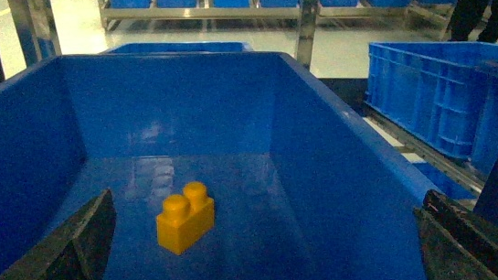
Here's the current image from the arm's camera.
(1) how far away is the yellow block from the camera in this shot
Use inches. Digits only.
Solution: 15.3
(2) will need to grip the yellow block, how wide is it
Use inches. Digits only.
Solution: 2.9
